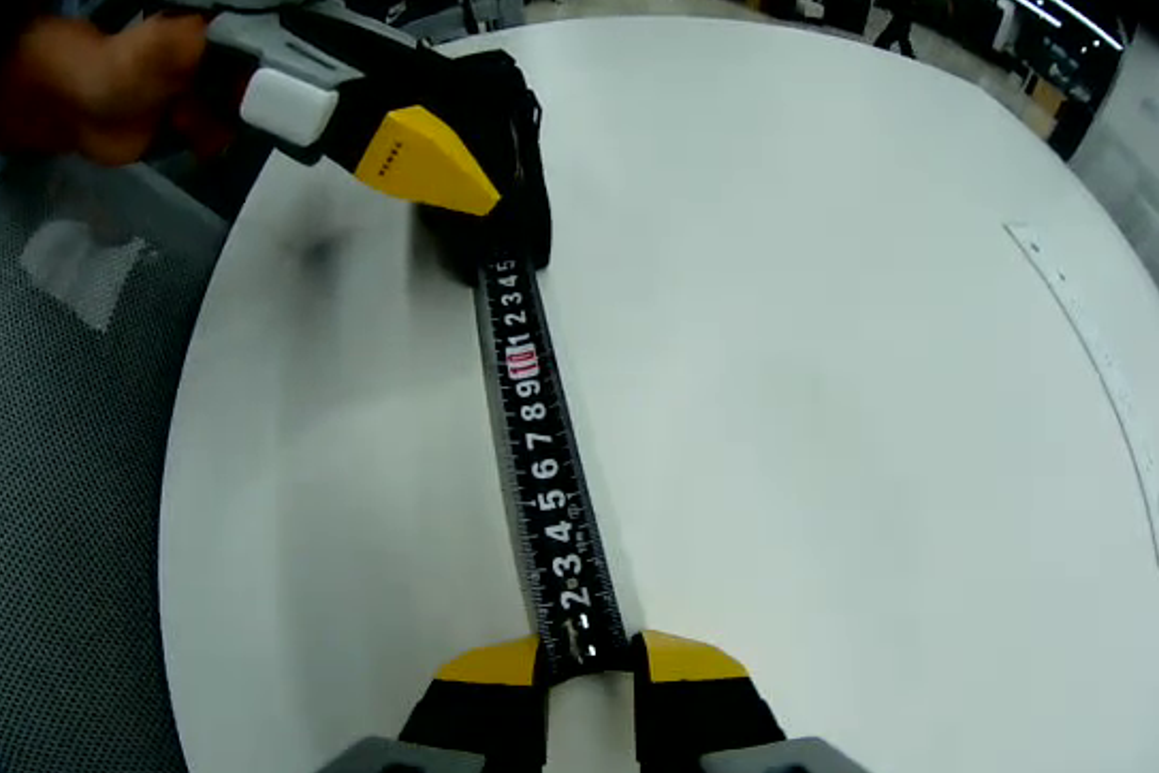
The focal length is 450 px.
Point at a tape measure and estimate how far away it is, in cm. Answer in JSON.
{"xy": [566, 577], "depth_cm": 12.0}
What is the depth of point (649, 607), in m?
0.131
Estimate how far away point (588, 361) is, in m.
0.168
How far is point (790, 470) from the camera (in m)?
0.148
